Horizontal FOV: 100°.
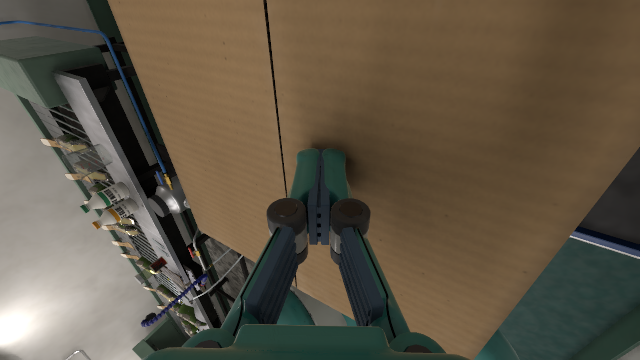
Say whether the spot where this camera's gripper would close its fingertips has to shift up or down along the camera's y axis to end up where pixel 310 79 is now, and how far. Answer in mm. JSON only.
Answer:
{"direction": "up", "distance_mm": 48}

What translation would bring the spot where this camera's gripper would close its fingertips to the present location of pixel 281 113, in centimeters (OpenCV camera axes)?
(-2.1, -3.8, 1.1)

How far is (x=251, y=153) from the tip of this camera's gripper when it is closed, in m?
0.066

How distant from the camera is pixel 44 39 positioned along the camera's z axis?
56.82 inches

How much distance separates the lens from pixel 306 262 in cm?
21.5

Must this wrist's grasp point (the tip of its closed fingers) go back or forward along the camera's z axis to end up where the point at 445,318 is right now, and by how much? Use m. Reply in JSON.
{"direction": "forward", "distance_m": 0.026}

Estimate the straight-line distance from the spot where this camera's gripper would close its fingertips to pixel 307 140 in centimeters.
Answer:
2.6

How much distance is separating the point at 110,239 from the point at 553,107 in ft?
10.431

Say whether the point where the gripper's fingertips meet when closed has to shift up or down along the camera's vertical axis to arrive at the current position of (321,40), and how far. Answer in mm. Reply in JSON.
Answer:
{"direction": "up", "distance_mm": 60}

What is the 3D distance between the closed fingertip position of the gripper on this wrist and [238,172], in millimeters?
88

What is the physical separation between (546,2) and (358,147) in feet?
0.259

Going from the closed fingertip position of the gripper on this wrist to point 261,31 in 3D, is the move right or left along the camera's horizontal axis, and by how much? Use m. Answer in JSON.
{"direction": "left", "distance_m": 0.028}

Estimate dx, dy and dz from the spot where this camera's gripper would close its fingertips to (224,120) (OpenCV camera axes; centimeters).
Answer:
(-6.3, -4.0, 4.1)

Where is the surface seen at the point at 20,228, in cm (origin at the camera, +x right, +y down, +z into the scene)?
(-213.7, 34.6, 193.3)

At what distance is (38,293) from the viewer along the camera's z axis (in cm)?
214.3

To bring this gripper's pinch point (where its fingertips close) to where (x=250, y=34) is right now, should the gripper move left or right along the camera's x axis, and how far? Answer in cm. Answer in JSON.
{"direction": "left", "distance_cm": 3.4}

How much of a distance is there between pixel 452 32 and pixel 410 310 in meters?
0.161

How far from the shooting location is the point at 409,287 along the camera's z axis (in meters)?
0.165

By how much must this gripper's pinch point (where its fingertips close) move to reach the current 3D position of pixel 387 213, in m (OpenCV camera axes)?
(0.035, 0.016, 0.007)

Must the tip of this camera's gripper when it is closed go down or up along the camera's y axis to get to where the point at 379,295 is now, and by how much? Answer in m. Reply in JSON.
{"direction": "down", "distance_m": 0.030}
